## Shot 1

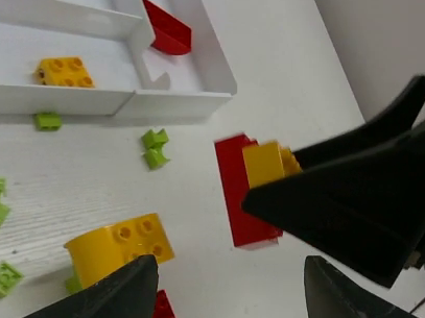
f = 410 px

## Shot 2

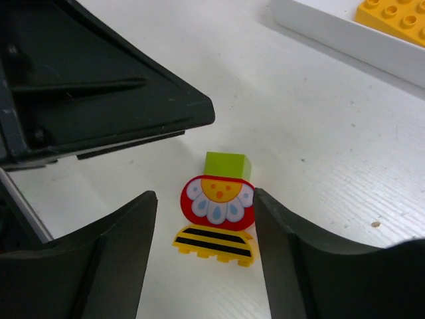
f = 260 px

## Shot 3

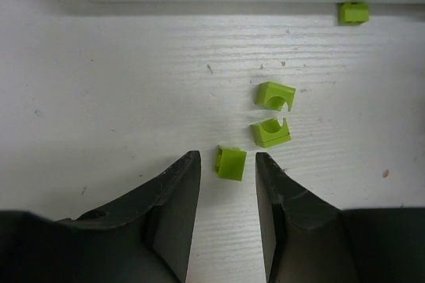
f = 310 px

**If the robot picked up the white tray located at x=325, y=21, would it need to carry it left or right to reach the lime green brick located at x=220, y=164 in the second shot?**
left

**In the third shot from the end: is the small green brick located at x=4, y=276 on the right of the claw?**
No.

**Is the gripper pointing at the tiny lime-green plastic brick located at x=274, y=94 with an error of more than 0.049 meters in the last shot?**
No.

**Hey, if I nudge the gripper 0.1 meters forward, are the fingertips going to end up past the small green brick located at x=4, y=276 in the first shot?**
Yes.

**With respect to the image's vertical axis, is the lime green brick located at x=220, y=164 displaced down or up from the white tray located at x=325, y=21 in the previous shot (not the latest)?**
down

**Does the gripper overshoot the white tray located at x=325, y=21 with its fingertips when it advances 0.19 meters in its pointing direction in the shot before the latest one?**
Yes.

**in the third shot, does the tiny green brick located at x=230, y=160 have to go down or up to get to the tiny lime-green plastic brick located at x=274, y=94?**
up

